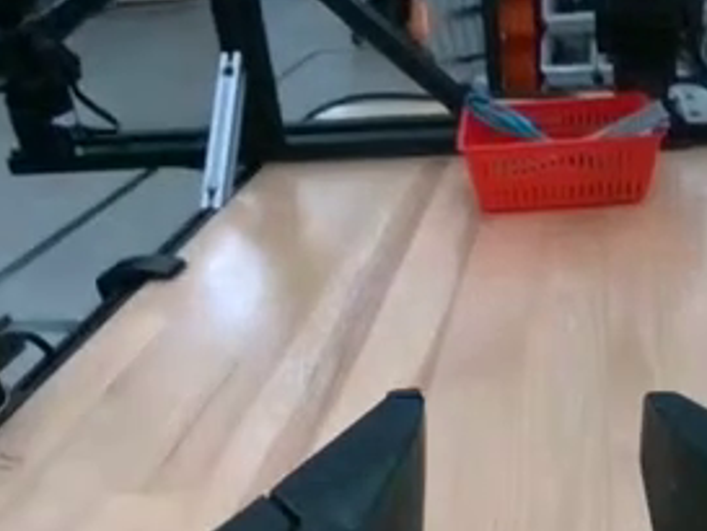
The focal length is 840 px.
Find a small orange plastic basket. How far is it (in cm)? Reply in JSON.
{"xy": [578, 172], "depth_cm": 60.9}
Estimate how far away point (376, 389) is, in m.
0.448
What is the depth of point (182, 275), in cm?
59.7
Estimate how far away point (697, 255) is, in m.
0.550
